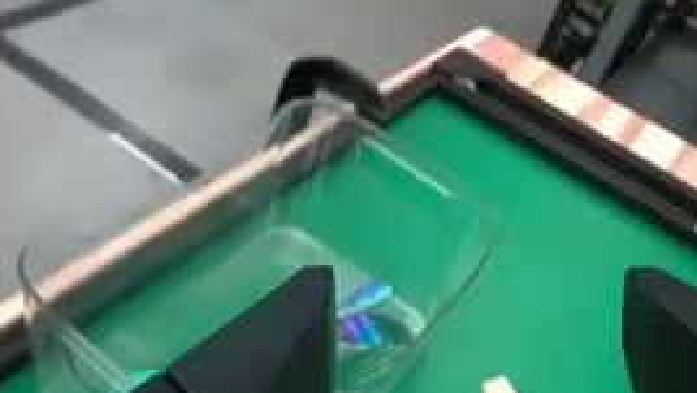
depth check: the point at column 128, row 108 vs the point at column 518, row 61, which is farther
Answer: The point at column 128, row 108.
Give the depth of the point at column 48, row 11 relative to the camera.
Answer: Approximately 2.30 meters.
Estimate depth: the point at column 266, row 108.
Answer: Approximately 2.24 meters.
